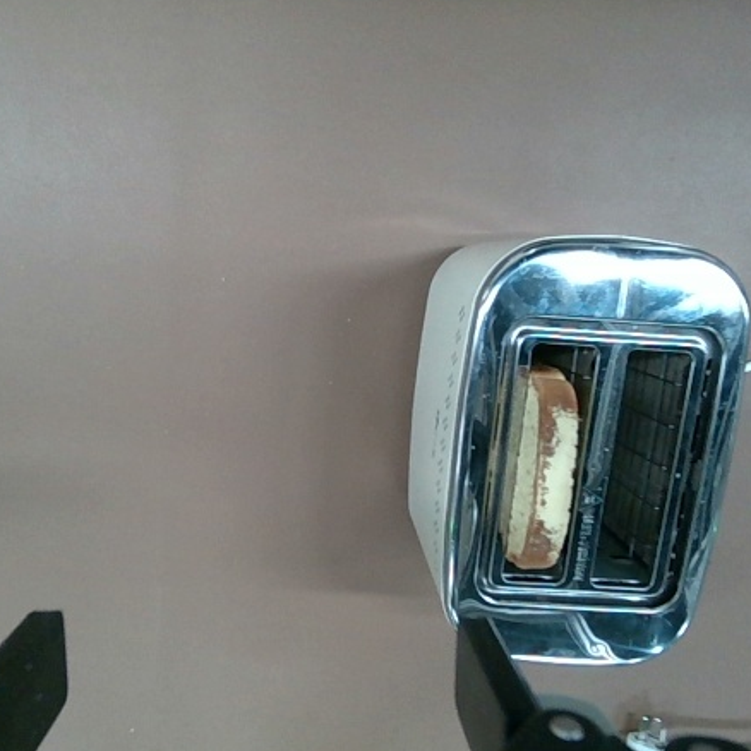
On the wrist camera, does the arm need to shift up or down to be pointed dead at the toaster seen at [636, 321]? Reply in plain English.
Answer:
Should be up.
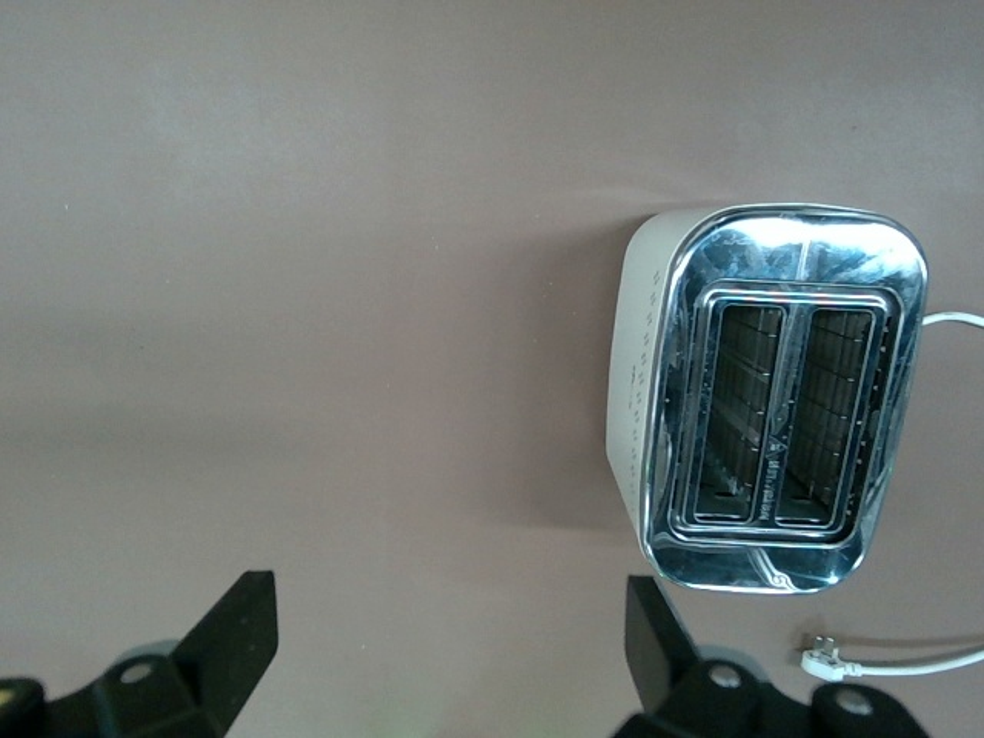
On the wrist camera, does the arm need to shift up or down to be pointed dead at the toaster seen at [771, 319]? Reply in plain English.
Answer:
Should be up.
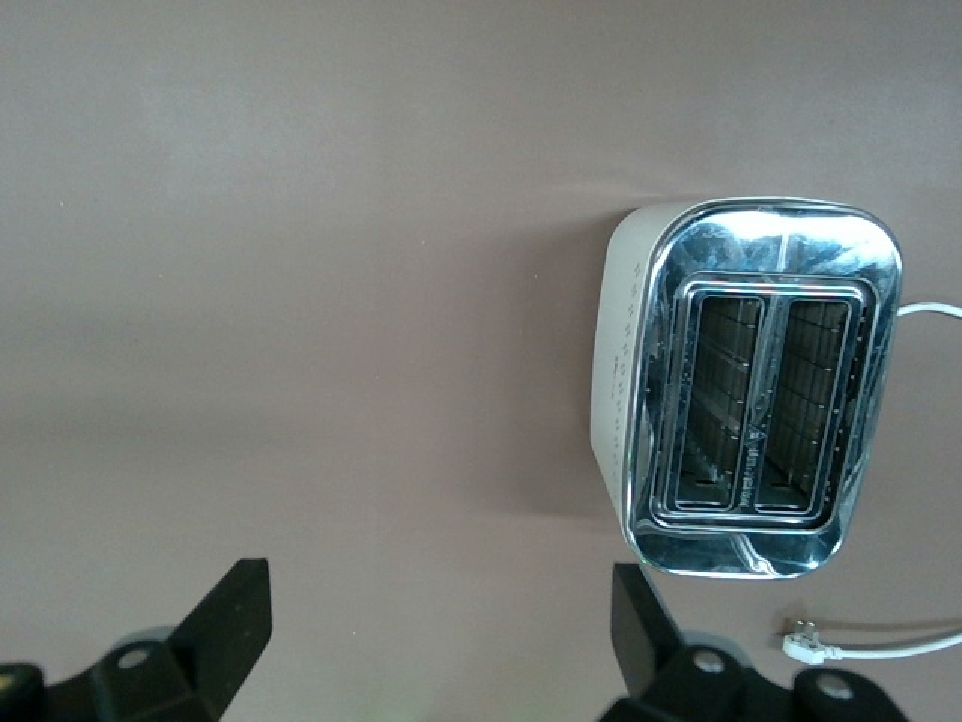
On the wrist camera, does the arm need to shift up or down to be pointed dead at the toaster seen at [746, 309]? Reply in plain English.
Answer:
Should be up.
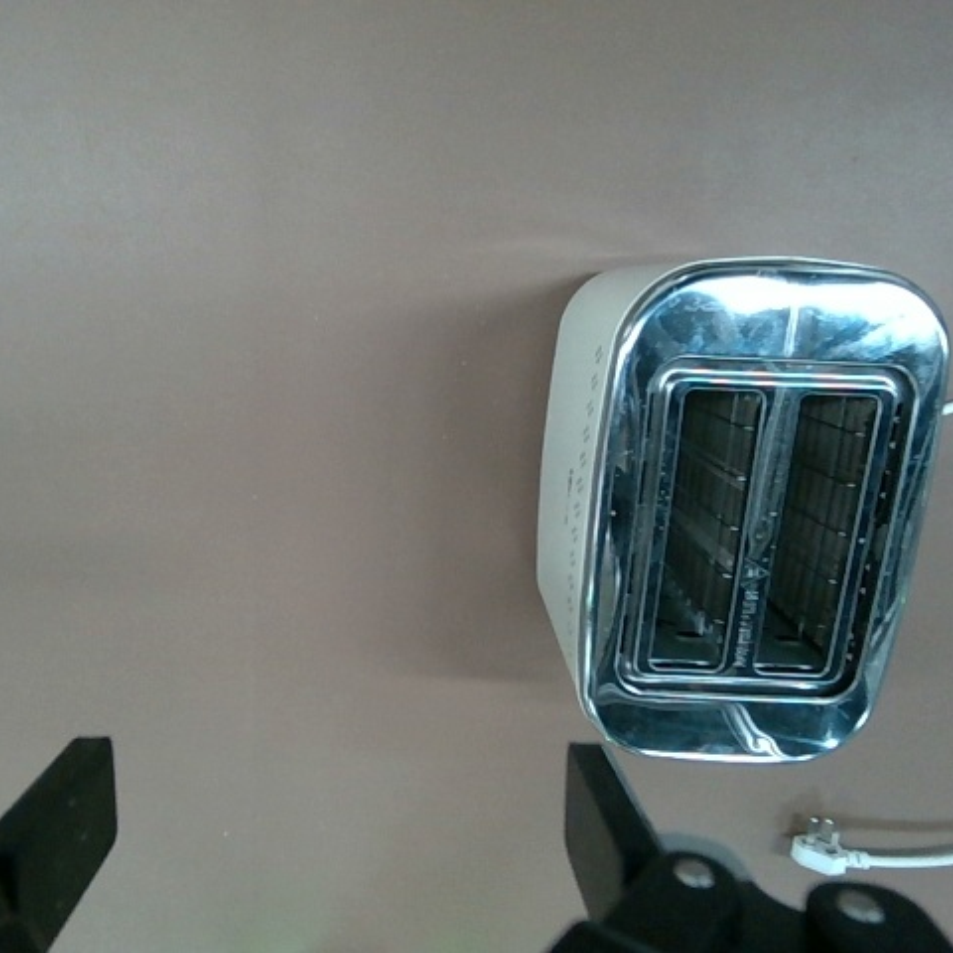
On the wrist camera, does the arm need to shift up or down to be pointed dead at the toaster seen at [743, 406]? Reply in plain English.
Answer:
Should be up.
